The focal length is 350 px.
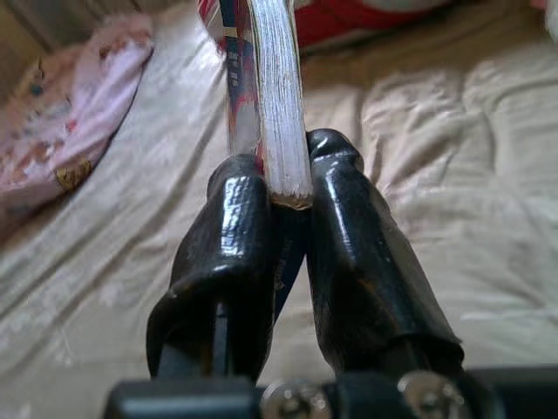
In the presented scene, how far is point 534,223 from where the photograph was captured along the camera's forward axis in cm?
30.3

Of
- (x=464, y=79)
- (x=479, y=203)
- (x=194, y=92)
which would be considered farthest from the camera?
(x=194, y=92)

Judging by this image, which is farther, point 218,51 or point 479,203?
point 218,51

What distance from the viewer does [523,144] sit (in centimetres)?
36.5

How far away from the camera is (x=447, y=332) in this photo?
70 millimetres

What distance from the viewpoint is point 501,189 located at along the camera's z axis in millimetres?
340

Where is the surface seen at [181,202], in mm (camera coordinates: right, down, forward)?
(-143, -8, 531)

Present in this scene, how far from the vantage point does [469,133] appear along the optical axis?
40.1cm

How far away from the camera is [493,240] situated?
0.308m

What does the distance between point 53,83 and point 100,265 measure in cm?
94.5

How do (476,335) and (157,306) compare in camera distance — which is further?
(476,335)

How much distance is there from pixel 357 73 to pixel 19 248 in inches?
26.01

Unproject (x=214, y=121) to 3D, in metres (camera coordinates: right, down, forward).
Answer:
(-0.113, -0.160, 0.649)

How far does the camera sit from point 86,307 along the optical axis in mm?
462

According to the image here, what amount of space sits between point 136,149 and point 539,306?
677 mm

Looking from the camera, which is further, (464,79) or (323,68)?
(323,68)

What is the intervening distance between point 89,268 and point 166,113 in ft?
1.243

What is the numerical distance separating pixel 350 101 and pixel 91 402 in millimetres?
506

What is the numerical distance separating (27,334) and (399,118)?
0.580 meters

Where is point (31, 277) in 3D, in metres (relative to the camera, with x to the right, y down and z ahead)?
(-0.386, 0.110, 0.551)

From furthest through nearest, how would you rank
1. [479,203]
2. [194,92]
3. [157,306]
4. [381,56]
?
[194,92] → [381,56] → [479,203] → [157,306]

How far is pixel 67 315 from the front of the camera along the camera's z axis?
466 millimetres

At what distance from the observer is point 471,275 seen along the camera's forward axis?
0.967 feet
